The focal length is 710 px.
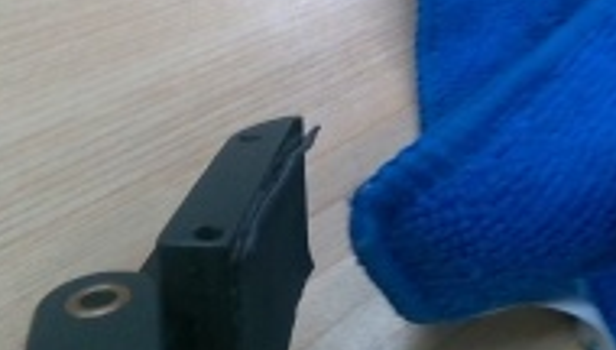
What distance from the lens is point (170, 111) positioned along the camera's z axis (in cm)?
15.5

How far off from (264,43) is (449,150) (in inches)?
3.20

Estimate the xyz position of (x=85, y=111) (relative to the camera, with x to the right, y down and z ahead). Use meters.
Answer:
(-0.046, -0.014, 0.156)

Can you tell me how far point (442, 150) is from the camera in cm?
9.5

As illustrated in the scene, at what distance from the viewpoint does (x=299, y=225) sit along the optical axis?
9.7cm

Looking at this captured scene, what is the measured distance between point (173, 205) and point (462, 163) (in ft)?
0.220

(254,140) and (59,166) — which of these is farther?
(59,166)

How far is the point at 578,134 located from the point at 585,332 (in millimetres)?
41

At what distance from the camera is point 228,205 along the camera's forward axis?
3.08 inches

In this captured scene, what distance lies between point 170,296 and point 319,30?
10.8 cm

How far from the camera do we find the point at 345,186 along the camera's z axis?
14.4 centimetres

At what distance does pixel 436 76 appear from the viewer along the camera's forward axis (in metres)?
0.154

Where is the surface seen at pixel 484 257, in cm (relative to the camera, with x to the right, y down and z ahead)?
(2.5, 1.2, 9.8)

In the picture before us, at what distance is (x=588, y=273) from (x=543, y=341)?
2.0cm

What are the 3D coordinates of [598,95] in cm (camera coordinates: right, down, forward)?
(4.7, -1.3, 10.9)

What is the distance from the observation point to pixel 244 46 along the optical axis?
0.166m

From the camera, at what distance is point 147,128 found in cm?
15.3

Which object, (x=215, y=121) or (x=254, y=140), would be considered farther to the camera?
(x=215, y=121)

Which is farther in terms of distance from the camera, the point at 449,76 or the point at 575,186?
the point at 449,76

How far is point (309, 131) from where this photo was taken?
0.497 ft

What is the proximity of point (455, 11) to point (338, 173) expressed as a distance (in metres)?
0.048
